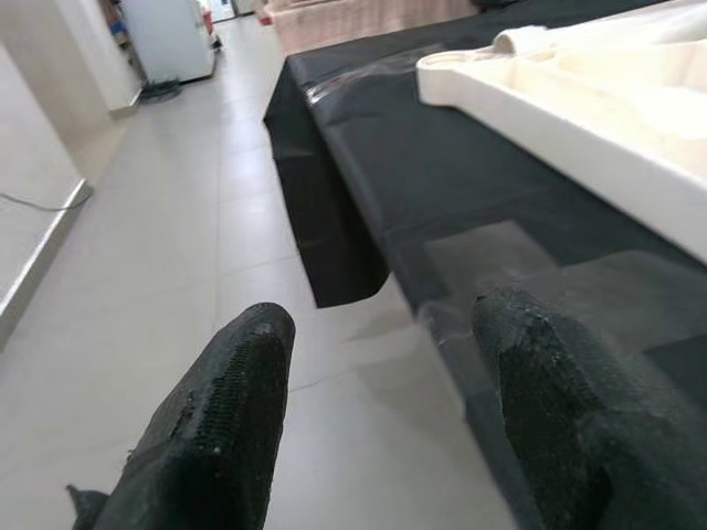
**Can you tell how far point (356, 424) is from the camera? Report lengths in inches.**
Approx. 35.4 inches

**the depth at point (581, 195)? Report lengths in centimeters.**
Approx. 25.1 centimeters

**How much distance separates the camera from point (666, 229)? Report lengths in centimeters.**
Approx. 21.1 centimeters

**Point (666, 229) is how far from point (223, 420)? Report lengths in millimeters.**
Approx. 224 millimeters

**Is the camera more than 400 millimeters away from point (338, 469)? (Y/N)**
Y

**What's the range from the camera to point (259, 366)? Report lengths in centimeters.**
Approx. 7.8 centimeters

